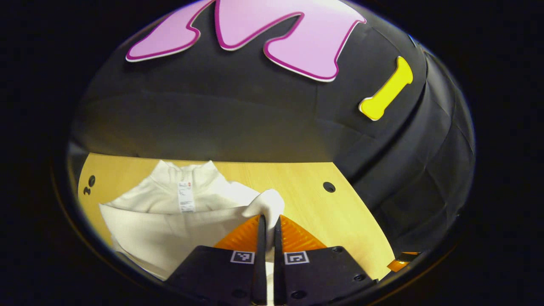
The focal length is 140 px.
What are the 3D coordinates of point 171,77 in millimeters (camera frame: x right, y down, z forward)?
(-149, -133, 125)

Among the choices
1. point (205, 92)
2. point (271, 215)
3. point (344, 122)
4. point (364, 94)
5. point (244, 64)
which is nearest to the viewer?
point (271, 215)

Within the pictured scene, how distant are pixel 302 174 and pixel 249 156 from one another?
222 mm

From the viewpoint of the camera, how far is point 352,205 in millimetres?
424

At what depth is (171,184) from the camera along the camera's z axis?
0.878 feet

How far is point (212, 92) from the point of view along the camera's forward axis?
179 millimetres

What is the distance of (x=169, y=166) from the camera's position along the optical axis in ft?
0.970

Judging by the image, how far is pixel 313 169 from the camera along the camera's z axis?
53.1 centimetres

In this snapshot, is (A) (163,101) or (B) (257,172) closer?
(A) (163,101)

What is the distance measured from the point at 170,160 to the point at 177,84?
250 mm

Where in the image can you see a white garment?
(170, 214)

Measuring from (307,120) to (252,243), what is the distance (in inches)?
11.17

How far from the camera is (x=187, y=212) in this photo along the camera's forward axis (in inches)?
9.50

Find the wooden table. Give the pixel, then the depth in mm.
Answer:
[340,213], 380 mm

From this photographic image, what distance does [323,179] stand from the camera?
0.504 m

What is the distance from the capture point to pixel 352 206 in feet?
1.381

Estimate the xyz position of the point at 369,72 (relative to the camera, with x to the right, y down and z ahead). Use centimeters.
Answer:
(20.8, -20.4, 17.9)

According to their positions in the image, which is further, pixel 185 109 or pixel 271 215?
pixel 185 109

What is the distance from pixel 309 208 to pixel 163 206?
39.1cm
